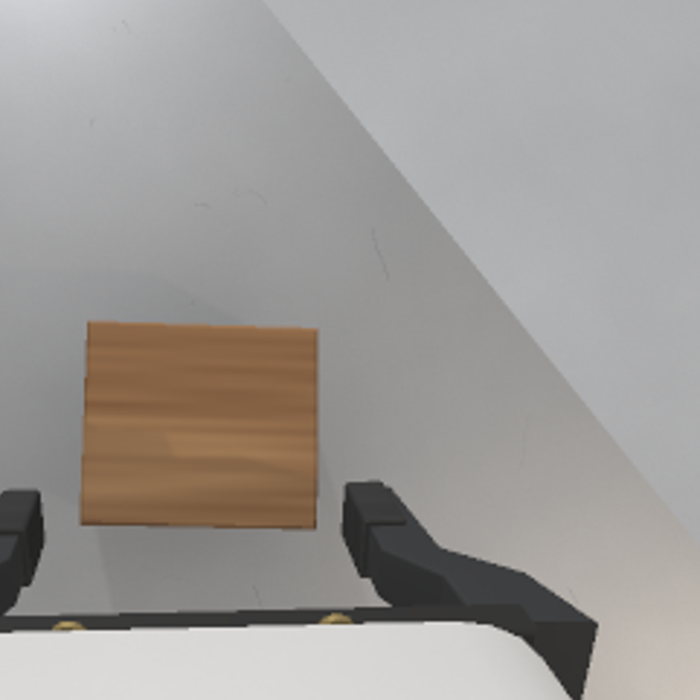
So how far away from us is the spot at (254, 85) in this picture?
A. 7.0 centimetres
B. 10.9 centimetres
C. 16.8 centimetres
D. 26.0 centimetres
C.
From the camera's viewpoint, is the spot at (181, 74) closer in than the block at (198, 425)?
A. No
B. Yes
A.
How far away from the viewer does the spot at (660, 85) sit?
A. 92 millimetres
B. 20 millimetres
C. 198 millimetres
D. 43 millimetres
C.
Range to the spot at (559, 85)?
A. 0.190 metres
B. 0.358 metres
A.
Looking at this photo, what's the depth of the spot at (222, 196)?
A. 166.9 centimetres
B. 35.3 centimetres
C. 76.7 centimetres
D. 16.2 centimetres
D.
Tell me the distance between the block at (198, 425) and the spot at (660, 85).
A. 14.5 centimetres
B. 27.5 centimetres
A.
